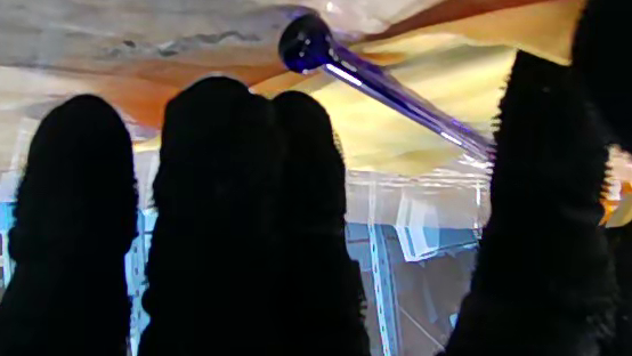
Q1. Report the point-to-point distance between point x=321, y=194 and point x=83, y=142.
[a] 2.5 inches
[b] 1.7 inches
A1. b

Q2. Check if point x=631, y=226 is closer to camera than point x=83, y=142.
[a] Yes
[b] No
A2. b

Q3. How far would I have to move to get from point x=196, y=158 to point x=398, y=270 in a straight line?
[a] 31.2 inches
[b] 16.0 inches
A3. a

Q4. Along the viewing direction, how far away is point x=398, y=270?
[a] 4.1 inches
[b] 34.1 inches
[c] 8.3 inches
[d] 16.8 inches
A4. b

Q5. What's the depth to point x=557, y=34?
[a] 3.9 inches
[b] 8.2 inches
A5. a

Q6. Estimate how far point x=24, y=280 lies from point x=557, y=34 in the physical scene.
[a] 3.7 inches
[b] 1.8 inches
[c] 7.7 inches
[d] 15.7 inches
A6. a

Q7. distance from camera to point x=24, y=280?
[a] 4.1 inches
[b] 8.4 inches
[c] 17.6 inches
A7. a

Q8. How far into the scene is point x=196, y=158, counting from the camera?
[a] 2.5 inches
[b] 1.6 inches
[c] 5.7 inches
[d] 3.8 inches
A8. d

